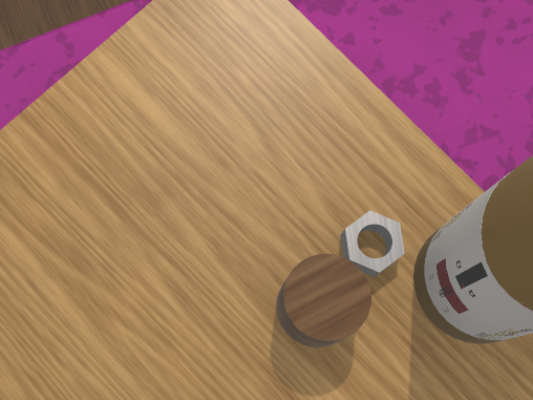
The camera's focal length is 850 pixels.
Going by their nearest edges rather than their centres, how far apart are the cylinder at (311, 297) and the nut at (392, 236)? 0.004 m
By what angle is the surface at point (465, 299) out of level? 90°
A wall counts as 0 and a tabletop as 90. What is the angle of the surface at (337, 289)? 90°
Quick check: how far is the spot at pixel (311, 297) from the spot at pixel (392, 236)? 0.042 m
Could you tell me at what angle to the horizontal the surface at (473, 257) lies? 90°
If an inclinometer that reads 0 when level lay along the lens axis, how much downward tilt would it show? 75°
